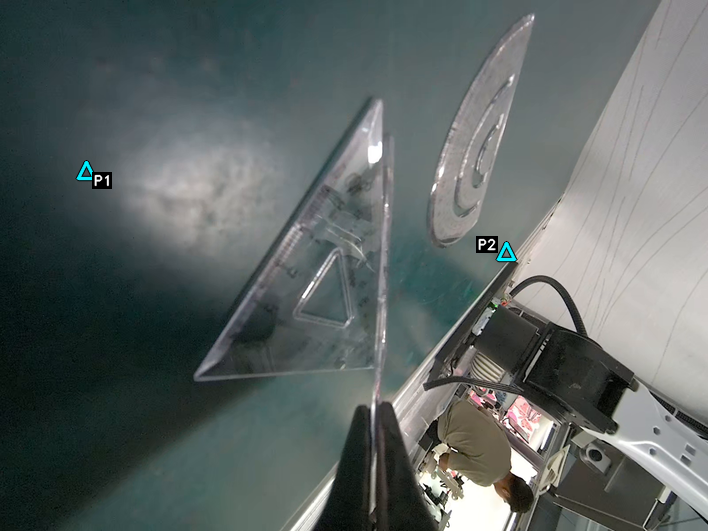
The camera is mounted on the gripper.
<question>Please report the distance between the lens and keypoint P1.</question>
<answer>3.8 centimeters</answer>
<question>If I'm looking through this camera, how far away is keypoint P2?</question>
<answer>32.1 centimeters</answer>
